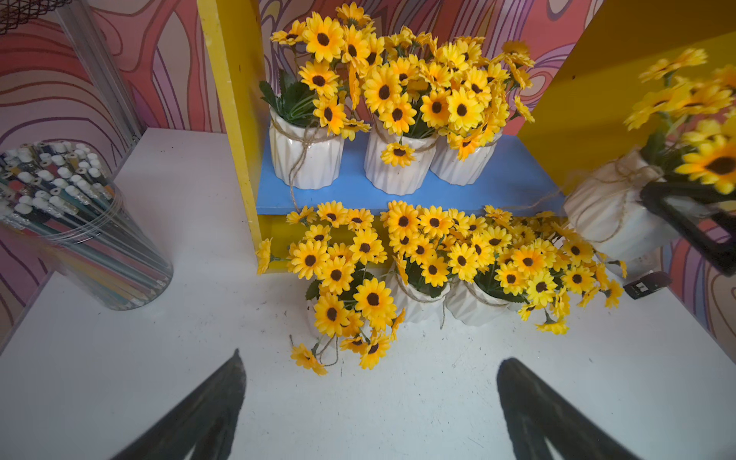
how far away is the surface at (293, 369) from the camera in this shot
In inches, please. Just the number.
13.0
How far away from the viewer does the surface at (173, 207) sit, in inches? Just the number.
17.4
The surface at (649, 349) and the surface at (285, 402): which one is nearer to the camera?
surface at (285, 402)
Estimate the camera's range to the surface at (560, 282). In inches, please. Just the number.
13.8
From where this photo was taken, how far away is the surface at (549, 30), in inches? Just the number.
22.9
